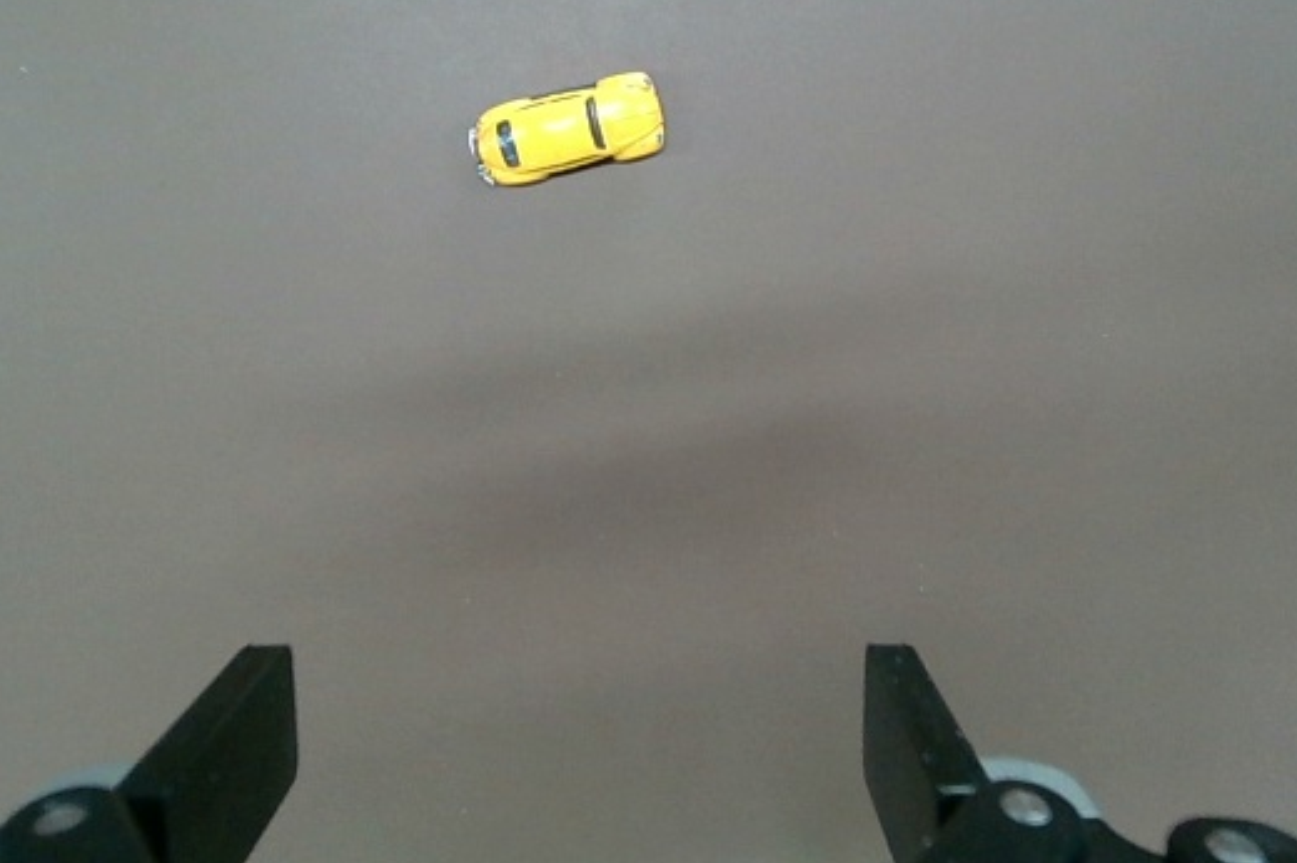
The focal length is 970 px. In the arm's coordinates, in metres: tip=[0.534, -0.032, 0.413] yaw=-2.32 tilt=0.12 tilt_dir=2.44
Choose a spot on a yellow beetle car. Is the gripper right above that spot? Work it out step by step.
Yellow beetle car: at (527, 140)
Going straight down, the gripper lands at: (622, 257)
Error right in the picture ≈ -0.051 m
Error up in the picture ≈ 0.070 m
Picture right, in the arm's axes = (cos(yaw), sin(yaw)) = (cos(-2.32), sin(-2.32)) = (-0.681, -0.732)
Picture up, in the arm's axes = (-sin(yaw), cos(yaw)) = (0.732, -0.681)
Move = error right × picture right + error up × picture up = -0.051 × (-0.681, -0.732) + 0.070 × (0.732, -0.681) = (0.086, -0.010) m
Goal = tip + move = (0.534, -0.032) + (0.086, -0.010) = (0.620, -0.042) m
Distance to move = √(0.086² + (-0.010)²) = 0.087 m
Lined up (within 0.02 m)? 0.087 ≥ 0.02, so no
